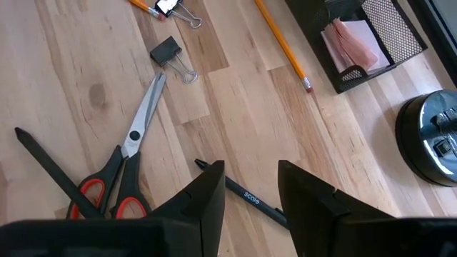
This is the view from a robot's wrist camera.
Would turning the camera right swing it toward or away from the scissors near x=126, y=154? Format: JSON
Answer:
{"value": "away from"}
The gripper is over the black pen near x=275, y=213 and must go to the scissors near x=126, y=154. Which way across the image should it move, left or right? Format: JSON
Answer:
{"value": "left"}
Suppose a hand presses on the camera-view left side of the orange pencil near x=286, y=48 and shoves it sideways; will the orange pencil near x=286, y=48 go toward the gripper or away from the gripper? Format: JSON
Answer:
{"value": "away from the gripper"}
